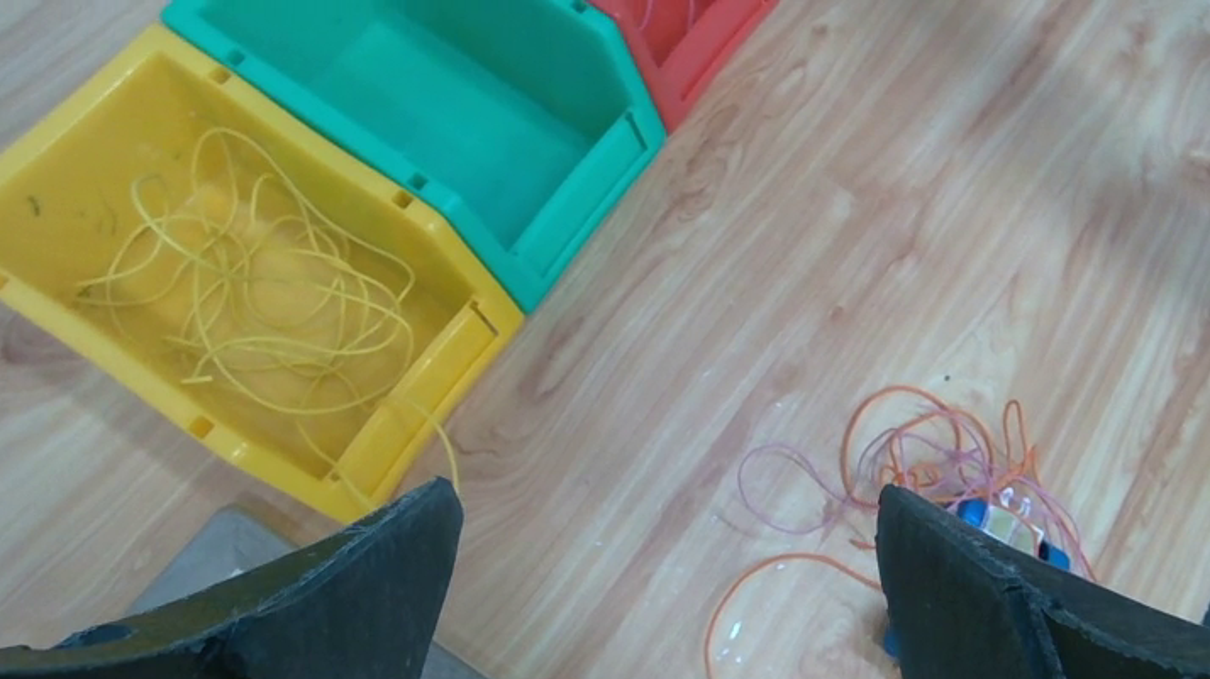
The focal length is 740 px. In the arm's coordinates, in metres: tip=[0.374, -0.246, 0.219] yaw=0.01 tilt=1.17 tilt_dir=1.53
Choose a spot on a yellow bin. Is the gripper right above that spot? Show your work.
Yellow bin: pixel (190, 237)
Spot straight below the gripper: (609, 569)
Offset right in the picture ≈ -0.204 m
Offset up in the picture ≈ 0.147 m
Picture right, in the arm's axes = (cos(yaw), sin(yaw)) = (cos(0.01), sin(0.01)) = (1.000, 0.010)
Picture up, in the arm's axes = (-sin(yaw), cos(yaw)) = (-0.010, 1.000)
Move = offset right * picture right + offset up * picture up = -0.204 * (1.000, 0.010) + 0.147 * (-0.010, 1.000) = (-0.205, 0.145) m
New position = tip + move = (0.374, -0.246) + (-0.205, 0.145) = (0.169, -0.101) m
Length of the move = sqrt((-0.205)^2 + 0.145^2) = 0.251 m
Lined up (within 0.02 m)? 0.251 >= 0.02, so no
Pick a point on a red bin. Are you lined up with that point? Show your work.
Red bin: pixel (685, 34)
Spot straight below the gripper: (609, 569)
Offset right in the picture ≈ 0.028 m
Offset up in the picture ≈ 0.267 m
Picture right, in the arm's axes = (cos(yaw), sin(yaw)) = (cos(0.01), sin(0.01)) = (1.000, 0.010)
Picture up, in the arm's axes = (-sin(yaw), cos(yaw)) = (-0.010, 1.000)
Move = offset right * picture right + offset up * picture up = 0.028 * (1.000, 0.010) + 0.267 * (-0.010, 1.000) = (0.025, 0.267) m
New position = tip + move = (0.374, -0.246) + (0.025, 0.267) = (0.399, 0.021) m
Length of the move = sqrt(0.025^2 + 0.267^2) = 0.268 m
Lined up (within 0.02 m)? 0.268 >= 0.02, so no
